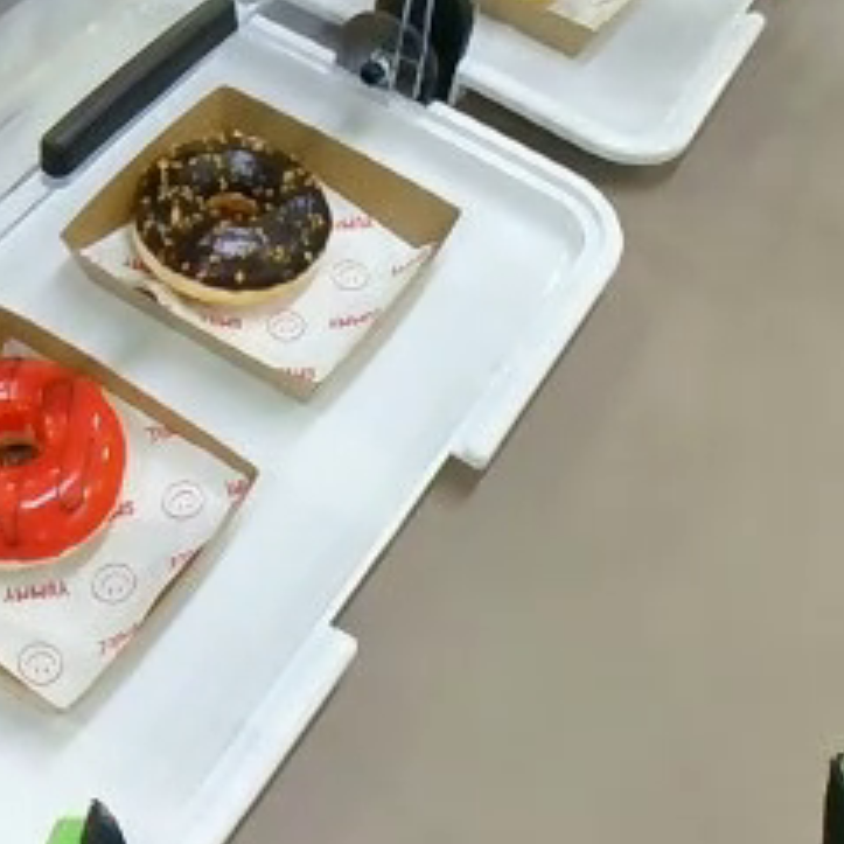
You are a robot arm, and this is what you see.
Suppose the image is cut in two down the middle and only the left piece is saved. Is the chocolate donut at (232, 215) in the saved piece? Answer: yes
In the camera view, does sliding the red-glazed donut at (12, 450) toward the chocolate donut at (232, 215) mean moving it left or right? Answer: right
Tearing strips off a print of this image starting at its bottom, which of the chocolate donut at (232, 215) or the red-glazed donut at (12, 450) is torn away first? Answer: the red-glazed donut
